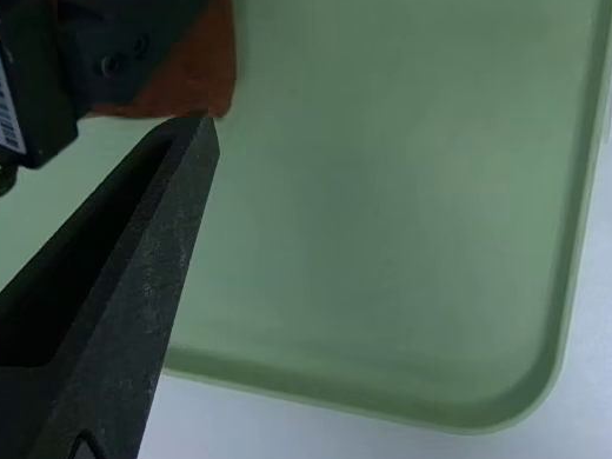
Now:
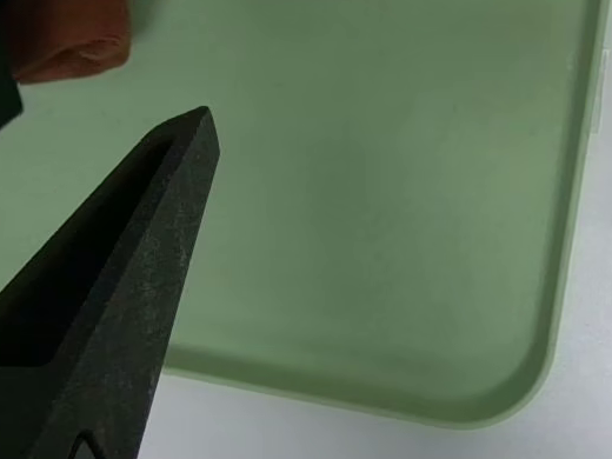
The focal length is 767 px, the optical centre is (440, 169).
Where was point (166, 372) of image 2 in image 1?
[171, 374]
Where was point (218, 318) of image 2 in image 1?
[228, 323]
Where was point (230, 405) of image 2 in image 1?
[238, 409]
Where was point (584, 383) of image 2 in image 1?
[592, 389]
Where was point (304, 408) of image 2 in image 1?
[312, 413]
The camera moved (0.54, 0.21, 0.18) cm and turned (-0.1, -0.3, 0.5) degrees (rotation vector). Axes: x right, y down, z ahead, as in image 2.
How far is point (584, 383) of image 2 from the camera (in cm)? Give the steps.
Match in image 1: (592, 389)
Lens distortion: small
With the camera's turn undone = (592, 389) rotated by (0.1, 0.3, -0.5) degrees = (598, 386)
Disparity in x = 598 - 584 = 14 px
Pixels from centre = 598 - 440 = 158 px
Depth = (focal length * move right - pixels from centre * move ahead) / disparity = (767 * 0.54 - 158 * 0.18) / 14 = (414.18 - 28.44) / 14 = 385.74 / 14 = 27.6 cm
